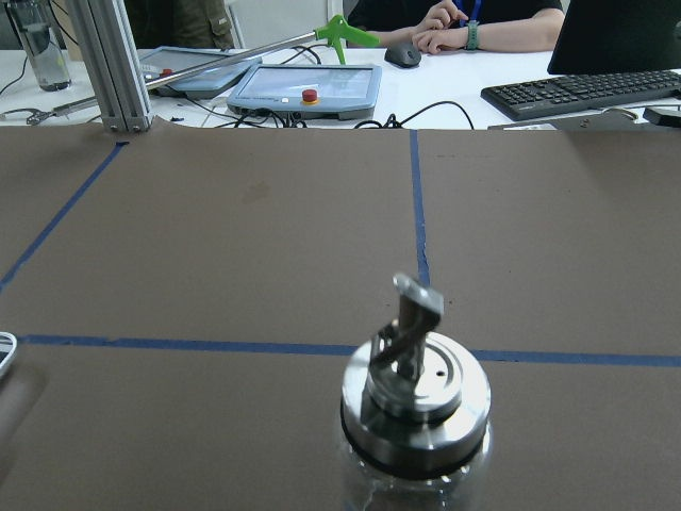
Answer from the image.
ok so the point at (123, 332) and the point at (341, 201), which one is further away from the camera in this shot point at (341, 201)
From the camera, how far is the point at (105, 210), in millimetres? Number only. 553
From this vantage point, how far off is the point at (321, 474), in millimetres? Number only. 316
